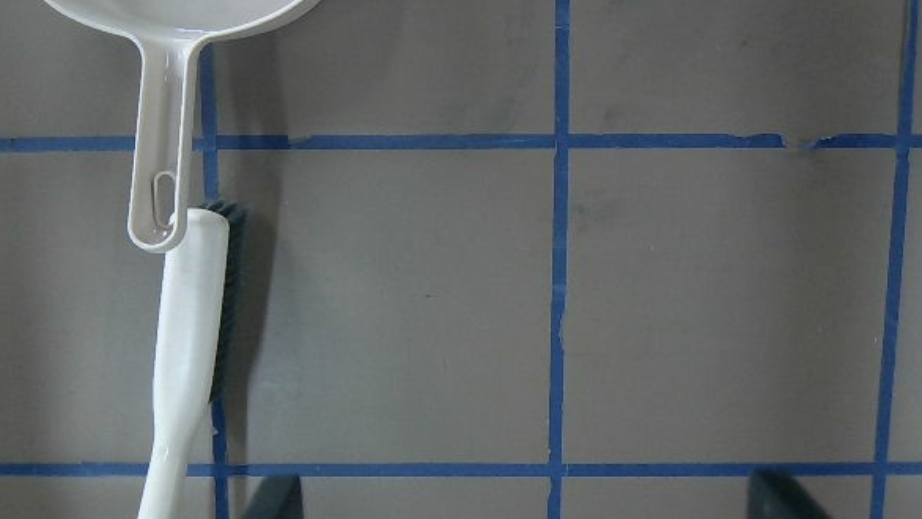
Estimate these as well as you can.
### Is the dustpan handle at (161, 161) inside a full-height crop that spans from the image's left edge to the gripper?
Yes

### Which side of the gripper, from the camera's view, would an incorrect description put the brush handle at (197, 265) on, right or left?
Right

